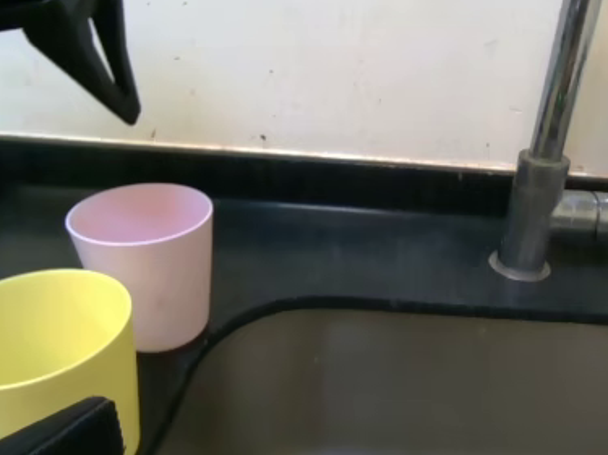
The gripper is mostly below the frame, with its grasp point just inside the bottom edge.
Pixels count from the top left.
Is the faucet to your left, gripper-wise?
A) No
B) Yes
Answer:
A
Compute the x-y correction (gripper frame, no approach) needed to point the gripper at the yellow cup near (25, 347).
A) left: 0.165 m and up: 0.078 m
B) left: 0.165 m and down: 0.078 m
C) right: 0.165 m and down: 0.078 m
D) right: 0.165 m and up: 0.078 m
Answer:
B
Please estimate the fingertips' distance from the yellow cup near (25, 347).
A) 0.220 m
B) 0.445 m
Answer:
A
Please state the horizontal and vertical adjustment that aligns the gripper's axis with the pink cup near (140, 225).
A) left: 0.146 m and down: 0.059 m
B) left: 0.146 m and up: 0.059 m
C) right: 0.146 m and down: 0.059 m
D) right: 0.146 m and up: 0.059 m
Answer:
A
